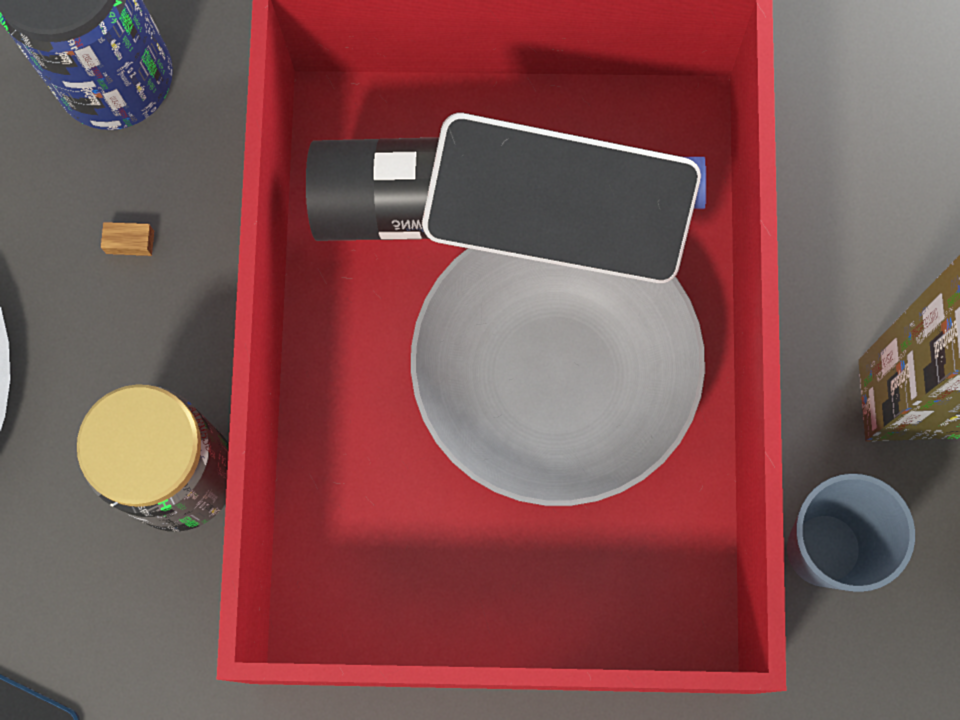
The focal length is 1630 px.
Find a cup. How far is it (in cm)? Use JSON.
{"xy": [851, 534], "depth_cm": 98.6}
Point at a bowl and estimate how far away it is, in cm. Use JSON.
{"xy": [555, 375], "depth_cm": 100.8}
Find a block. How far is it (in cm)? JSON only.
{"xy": [127, 239], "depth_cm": 102.4}
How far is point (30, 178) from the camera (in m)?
1.049
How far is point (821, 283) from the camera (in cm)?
102.4
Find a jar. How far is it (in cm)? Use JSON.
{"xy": [154, 457], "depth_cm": 88.9}
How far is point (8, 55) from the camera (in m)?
1.068
